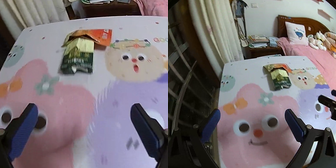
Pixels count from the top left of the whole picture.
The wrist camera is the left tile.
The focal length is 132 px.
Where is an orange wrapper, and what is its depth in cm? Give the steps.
Position in the image: (96, 36)
Edges: (65, 37), (111, 37)
Size in the image = 111 − 65 = 46 px
Actual size ≈ 13.9 cm
Depth = focal length × actual size / size in the image = 132 × 13.9 / 46 = 39.9 cm
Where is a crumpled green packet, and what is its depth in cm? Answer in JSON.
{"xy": [78, 58], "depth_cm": 33.6}
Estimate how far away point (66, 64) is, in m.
0.339
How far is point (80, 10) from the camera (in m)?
1.337
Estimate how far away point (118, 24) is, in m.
0.459
